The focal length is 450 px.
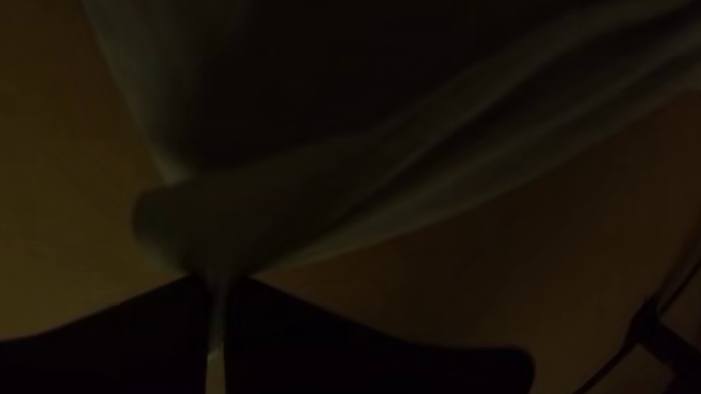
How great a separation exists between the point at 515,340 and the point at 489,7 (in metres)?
0.194

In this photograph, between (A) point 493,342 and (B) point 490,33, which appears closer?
(B) point 490,33

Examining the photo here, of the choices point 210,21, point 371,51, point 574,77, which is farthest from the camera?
point 574,77

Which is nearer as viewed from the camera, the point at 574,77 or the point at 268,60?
the point at 268,60

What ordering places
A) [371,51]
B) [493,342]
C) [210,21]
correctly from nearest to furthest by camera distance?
[210,21] < [371,51] < [493,342]

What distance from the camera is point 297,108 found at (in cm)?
15.8

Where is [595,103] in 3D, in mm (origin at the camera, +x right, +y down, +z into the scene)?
(137, -45, 216)

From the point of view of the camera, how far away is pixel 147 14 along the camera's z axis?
0.406ft

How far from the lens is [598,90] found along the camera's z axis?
0.213 metres

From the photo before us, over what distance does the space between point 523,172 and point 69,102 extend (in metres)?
0.197

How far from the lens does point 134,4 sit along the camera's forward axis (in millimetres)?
121

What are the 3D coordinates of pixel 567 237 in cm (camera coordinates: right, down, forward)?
(13.4, 2.6, 24.9)

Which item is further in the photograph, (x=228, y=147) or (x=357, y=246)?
(x=357, y=246)

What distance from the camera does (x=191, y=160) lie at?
14.8 centimetres

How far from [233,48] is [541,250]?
198 mm

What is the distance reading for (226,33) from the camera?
136 mm

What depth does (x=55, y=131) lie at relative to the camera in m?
0.129

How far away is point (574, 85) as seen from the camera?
20.6 cm

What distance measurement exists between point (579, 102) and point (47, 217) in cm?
25.0

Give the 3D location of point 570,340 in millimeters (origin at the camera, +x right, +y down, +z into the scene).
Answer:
(169, 104, 293)

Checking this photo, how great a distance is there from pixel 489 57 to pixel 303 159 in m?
0.091

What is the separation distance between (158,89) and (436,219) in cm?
12.6

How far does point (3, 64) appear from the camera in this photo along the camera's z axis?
0.114 metres
